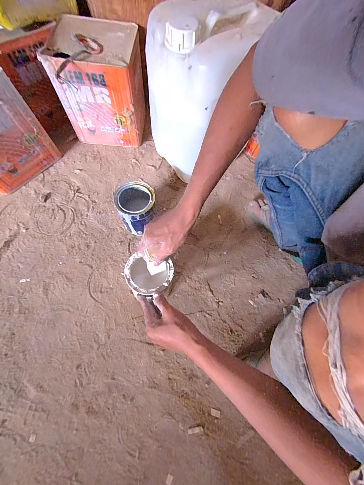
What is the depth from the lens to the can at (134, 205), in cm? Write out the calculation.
Edge pixels: (135, 181), (135, 235)
Physical span parallel to the image plane: about 16.4 cm
Apparent span = 235 - 181 = 54 px
Focal length: about 190 px
Distance = focal length * physical span / apparent span = 190 * 16.4 / 54 = 57.7 cm
